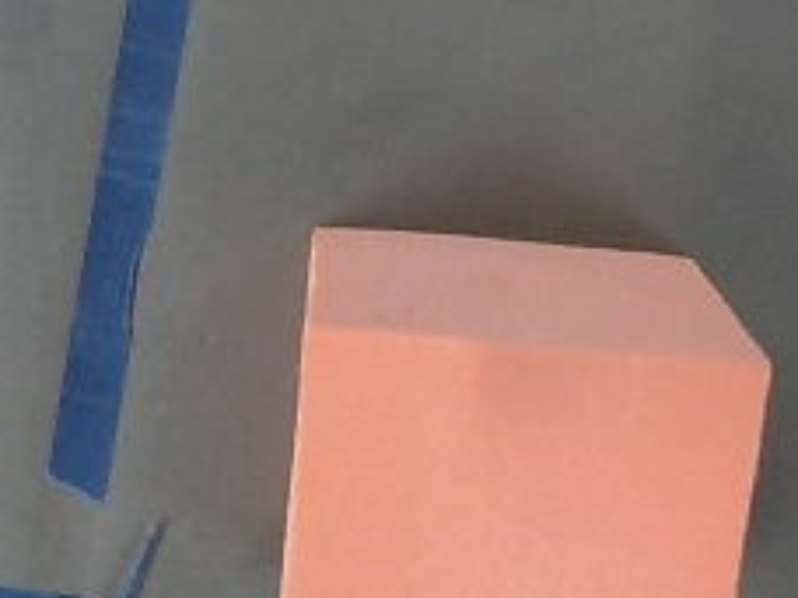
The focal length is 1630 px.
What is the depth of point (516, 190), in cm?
26.5
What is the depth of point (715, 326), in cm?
22.6
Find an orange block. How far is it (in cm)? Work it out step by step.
Pixel: (526, 417)
Edges: (292, 494), (738, 535)
Size in pixels = √((738 - 292)² + (535 - 494)²) = 448 px
Real size ≈ 5.8 cm
Distance = focal length · real size / size in pixels = 1630 · 5.8 / 448 = 21.1 cm
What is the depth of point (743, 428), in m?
0.21
